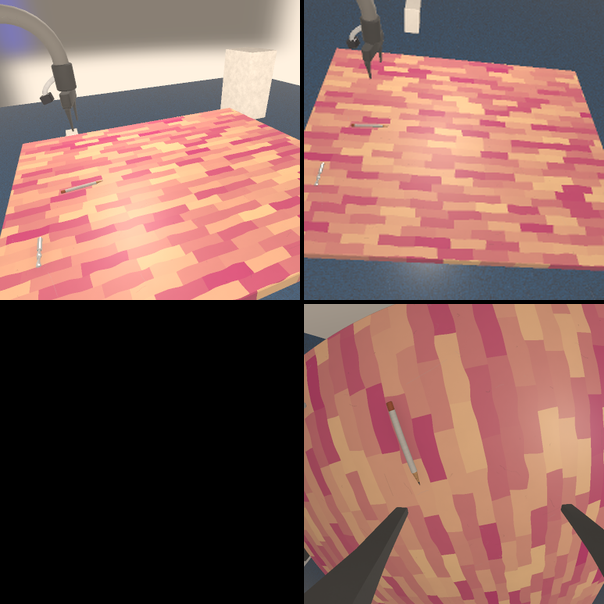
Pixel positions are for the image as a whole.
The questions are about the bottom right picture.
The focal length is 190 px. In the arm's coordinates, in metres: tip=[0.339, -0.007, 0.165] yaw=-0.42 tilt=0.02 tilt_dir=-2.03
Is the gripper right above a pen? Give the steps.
Pen: pixel (402, 439)
Going straight down, the gripper lands at: (475, 439)
Gap right in the picture ≈ -0.100 m
Gap up in the picture ≈ 0.003 m
Picture right, in the arm's axes = (cos(yaw), sin(yaw)) = (cos(-0.42), sin(-0.42)) = (0.913, -0.408)
Picture up, in the arm's axes = (-sin(yaw), cos(yaw)) = (0.408, 0.913)
Move = gap right × picture right + gap up × picture up = -0.100 × (0.913, -0.408) + 0.003 × (0.408, 0.913) = (-0.090, 0.044) m
Target = tip + move = (0.339, -0.007) + (-0.090, 0.044) = (0.249, 0.037) m
Distance to move = √((-0.090)² + 0.044²) = 0.100 m
Lined up (within 0.02 m)? 0.100 ≥ 0.02, so no
